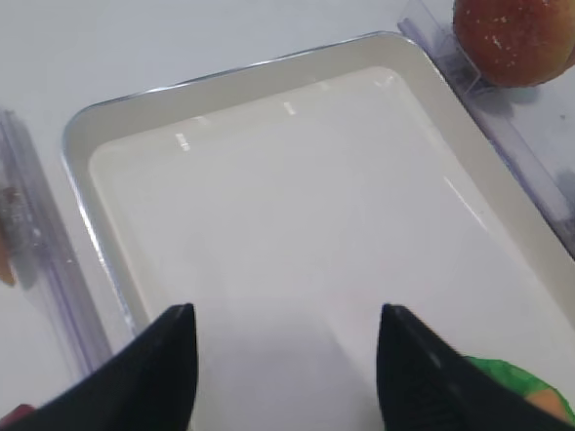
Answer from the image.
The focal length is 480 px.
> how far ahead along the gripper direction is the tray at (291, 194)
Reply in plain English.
For the fingertips to be even with the tray at (291, 194), the arm must advance 18.5 centimeters.
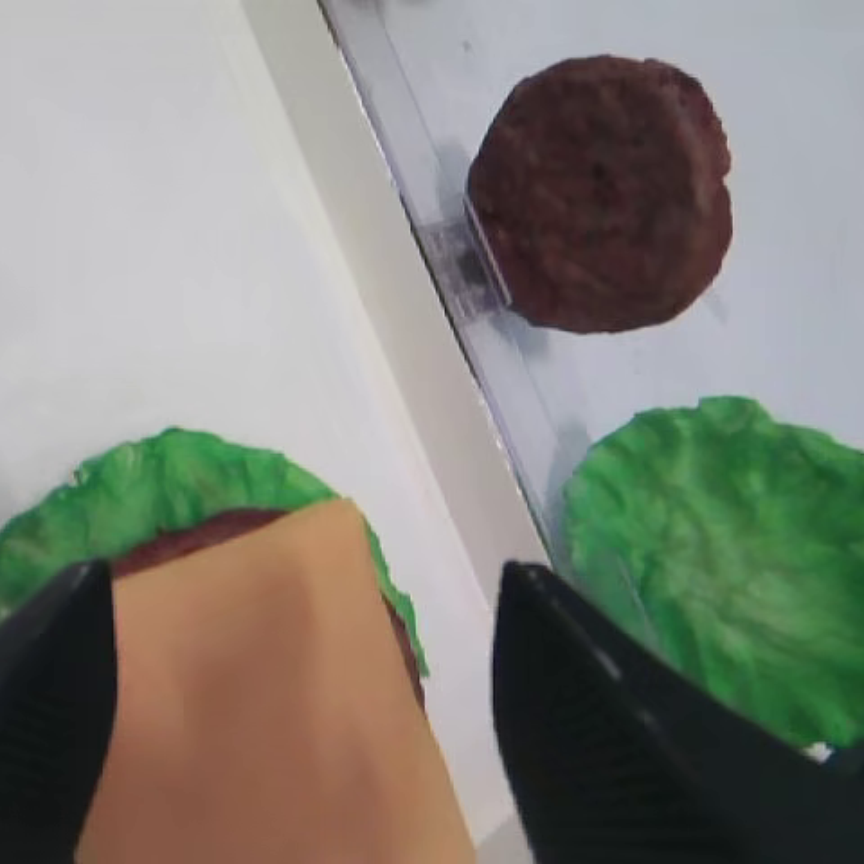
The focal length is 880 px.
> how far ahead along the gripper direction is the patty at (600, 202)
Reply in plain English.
For the fingertips to be even with the patty at (600, 202), the arm must advance 18.0 centimeters.
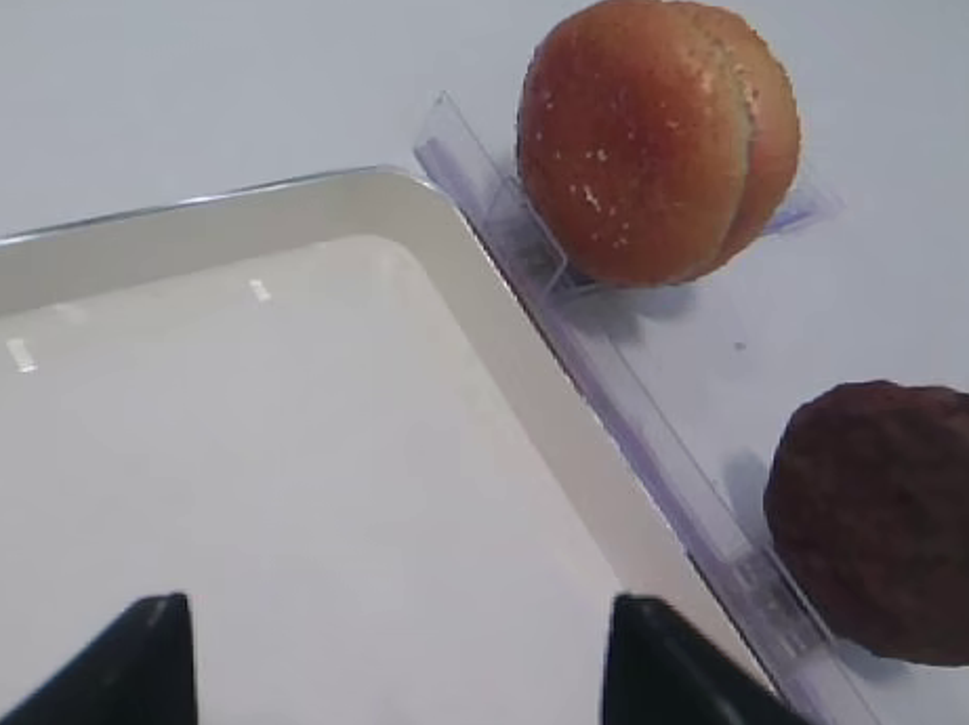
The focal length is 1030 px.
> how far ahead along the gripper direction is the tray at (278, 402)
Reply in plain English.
For the fingertips to be even with the tray at (278, 402), the arm must advance 19.9 centimeters.
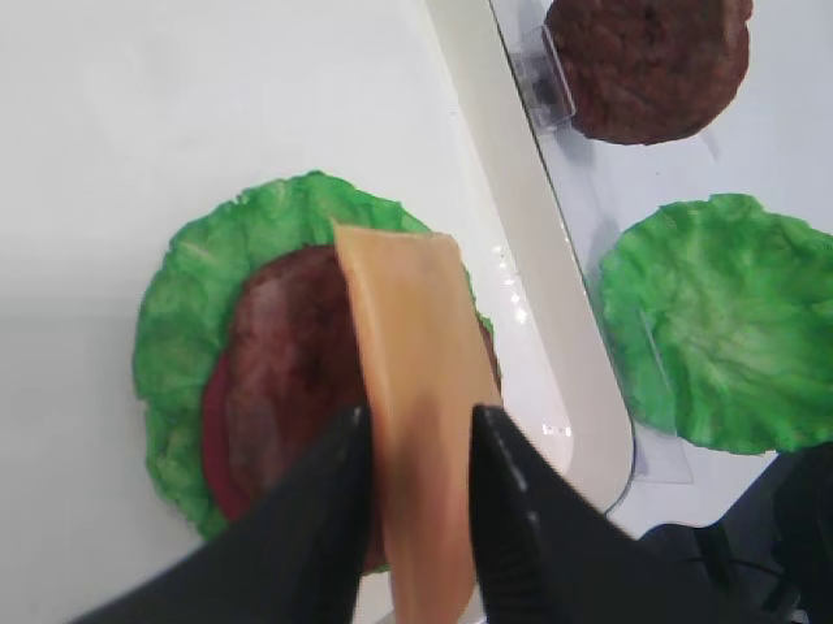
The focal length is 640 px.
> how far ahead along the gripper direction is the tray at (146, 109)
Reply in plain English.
For the fingertips to be even with the tray at (146, 109), the arm must advance 9.5 centimeters.
